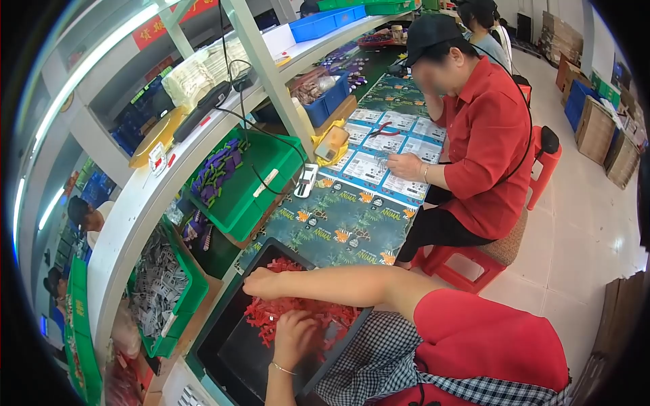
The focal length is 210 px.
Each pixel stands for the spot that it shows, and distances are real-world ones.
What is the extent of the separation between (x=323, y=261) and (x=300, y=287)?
0.165 meters

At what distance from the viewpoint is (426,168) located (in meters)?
0.553

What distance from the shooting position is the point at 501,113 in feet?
1.035

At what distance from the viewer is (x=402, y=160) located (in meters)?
0.586

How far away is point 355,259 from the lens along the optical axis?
522 mm

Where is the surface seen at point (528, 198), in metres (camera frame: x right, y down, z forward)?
(1.303, -0.004, 0.948)

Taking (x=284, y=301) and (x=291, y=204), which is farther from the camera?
(x=291, y=204)

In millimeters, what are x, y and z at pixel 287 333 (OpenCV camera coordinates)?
(-92, 263, 343)

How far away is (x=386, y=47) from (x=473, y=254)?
5.214 ft

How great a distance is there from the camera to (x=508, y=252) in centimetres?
54.3

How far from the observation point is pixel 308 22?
0.608m

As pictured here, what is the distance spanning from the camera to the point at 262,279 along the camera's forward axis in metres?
0.410

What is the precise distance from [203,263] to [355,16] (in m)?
1.372

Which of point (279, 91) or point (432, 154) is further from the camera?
point (432, 154)

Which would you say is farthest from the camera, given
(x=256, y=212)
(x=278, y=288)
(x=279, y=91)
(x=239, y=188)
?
(x=239, y=188)

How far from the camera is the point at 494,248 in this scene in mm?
587

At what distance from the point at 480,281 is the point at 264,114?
1253mm

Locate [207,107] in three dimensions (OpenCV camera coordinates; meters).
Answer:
(-0.329, -0.239, 0.436)

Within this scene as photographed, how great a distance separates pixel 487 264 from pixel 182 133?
3.603 feet

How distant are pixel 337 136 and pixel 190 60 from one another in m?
0.593

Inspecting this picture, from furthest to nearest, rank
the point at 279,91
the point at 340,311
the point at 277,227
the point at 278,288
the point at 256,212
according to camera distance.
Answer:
the point at 277,227 > the point at 256,212 > the point at 279,91 > the point at 340,311 > the point at 278,288

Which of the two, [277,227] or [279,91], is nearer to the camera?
[279,91]

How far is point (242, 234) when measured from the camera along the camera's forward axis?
1.846ft
